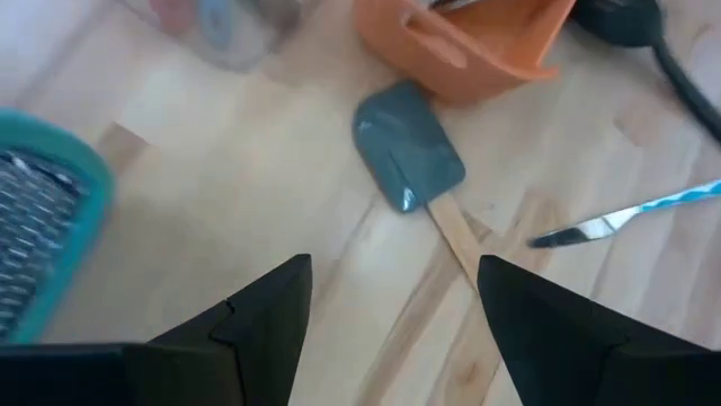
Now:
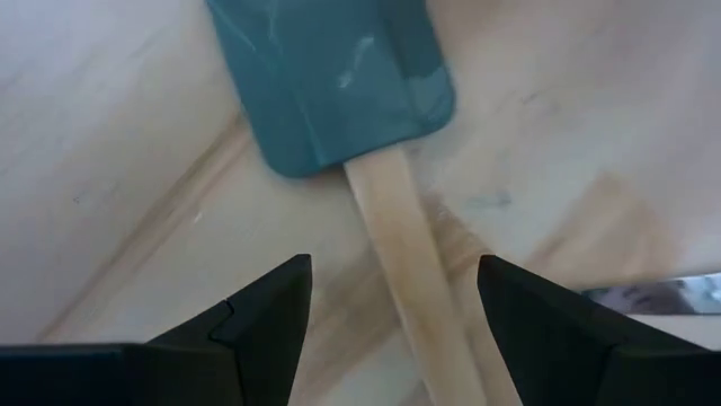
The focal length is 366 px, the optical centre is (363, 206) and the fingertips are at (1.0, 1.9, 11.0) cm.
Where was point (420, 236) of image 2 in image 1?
[463, 226]
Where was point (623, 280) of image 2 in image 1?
[547, 231]
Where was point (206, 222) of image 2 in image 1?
[375, 240]
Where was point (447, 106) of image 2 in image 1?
[462, 172]
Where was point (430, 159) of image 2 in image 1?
[460, 195]
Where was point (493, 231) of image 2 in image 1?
[490, 220]
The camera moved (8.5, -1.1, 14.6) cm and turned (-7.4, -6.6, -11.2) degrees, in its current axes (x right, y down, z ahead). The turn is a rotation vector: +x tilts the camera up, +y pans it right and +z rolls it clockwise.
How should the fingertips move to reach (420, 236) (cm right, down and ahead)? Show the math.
Same point in image 1: (463, 226)
Lens distortion: small
Without the rotation = (463, 226) rotated by (7.4, 6.6, 11.2) degrees = (508, 203)
Parallax in x = 508 - 420 = 88 px
Pixels from centre = 508 - 363 = 145 px
Depth = (focal length * move right - pixels from centre * move ahead) / parallax = (366 * 8.5 - 145 * 14.6) / 88 = (3111 - 2117) / 88 = 994 / 88 = 11.3 cm
Right of the camera = (x - centre x) * depth / focal length = (420 - 363) * 11.3 / 366 = 1.8 cm
Down from the camera = (y - centre y) * depth / focal length = (236 - 206) * 11.3 / 366 = 0.9 cm
From the fingertips = (right, down, depth) - fingertips = (1.8, 0.9, 11.3) - (1.0, 1.9, 11.0) = (0.8, -1.0, 0.3) cm
Would closing now pinch that exact spot? maybe
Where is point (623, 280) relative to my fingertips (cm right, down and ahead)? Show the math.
Same point in image 1: (547, 231)
Lens distortion: small
Without the rotation = (547, 231) rotated by (7.4, 6.6, 11.2) degrees = (597, 226)
Parallax in y = 226 - 280 = -54 px
Pixels from centre = 226 - 206 = 20 px
Depth = (focal length * move down - pixels from centre * move ahead) / parallax = (366 * (-1.1) - 20 * 14.6) / (-54) = (-402.6 - 292) / (-54) = -694.6 / (-54) = 12.9 cm
Right of the camera = (x - centre x) * depth / focal length = (623 - 363) * 12.9 / 366 = 9.2 cm
Down from the camera = (y - centre y) * depth / focal length = (280 - 206) * 12.9 / 366 = 2.6 cm
From the fingertips = (right, down, depth) - fingertips = (9.2, 2.6, 12.9) - (1.0, 1.9, 11.0) = (8.2, 0.7, 1.9) cm
Would closing now pinch that exact spot? no
